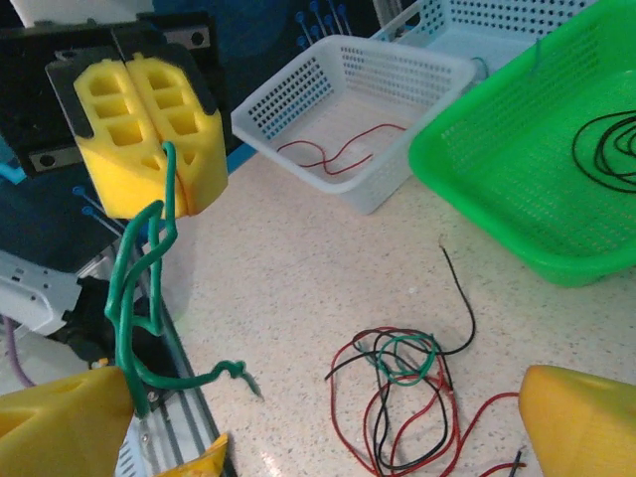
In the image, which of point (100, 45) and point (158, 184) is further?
point (100, 45)

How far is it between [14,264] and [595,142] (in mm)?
694

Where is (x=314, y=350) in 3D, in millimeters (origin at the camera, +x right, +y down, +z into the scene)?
(-6, 129, 468)

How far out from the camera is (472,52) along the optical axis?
2.222 feet

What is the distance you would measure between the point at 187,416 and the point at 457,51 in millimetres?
734

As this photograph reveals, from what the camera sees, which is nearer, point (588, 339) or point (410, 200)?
point (588, 339)

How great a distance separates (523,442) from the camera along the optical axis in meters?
0.33

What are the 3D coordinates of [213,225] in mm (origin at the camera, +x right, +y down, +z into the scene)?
(-190, -31, 695)

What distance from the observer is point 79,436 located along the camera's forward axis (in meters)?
0.08

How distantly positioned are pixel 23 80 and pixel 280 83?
59.6 cm

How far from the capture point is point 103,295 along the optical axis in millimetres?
492

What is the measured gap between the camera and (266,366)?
0.48m

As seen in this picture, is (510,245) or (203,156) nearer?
(203,156)

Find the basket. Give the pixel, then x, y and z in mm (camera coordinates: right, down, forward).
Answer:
(477, 169), at (209, -97, 512)

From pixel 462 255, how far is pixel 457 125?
0.523 ft

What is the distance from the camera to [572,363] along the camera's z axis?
35.3cm

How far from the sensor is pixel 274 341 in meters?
0.50

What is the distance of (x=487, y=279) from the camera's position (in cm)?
43.2
